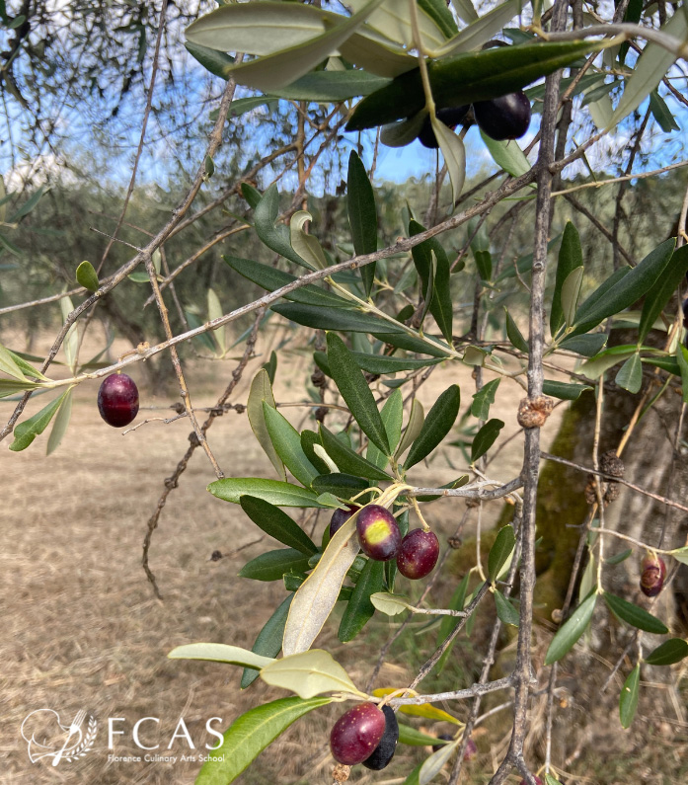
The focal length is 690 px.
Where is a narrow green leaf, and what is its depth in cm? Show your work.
Position in the image: (467, 79)
Endpoints: (350, 118), (607, 43)
Apparent size = √((607 - 350)² + (118 - 43)²) = 268 px
True size ≈ 6.7 cm
Distance = focal length × true size / apparent size = 690 × 6.7 / 268 = 17.2 cm
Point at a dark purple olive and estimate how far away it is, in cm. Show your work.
Position in the image: (385, 743)
Endpoints: (376, 770), (393, 709)
Apparent size = √((393 - 376)² + (770 - 709)²) = 63 px
True size ≈ 2.2 cm
Distance = focal length × true size / apparent size = 690 × 2.2 / 63 = 24.1 cm
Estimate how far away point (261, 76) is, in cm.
15.1
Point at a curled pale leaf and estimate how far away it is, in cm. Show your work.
Position in the image: (320, 591)
Endpoints: (286, 656), (355, 516)
Apparent size = √((355 - 286)² + (656 - 516)²) = 156 px
True size ≈ 4.5 cm
Distance = focal length × true size / apparent size = 690 × 4.5 / 156 = 19.9 cm
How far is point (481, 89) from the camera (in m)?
0.176
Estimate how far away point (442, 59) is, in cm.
17.8
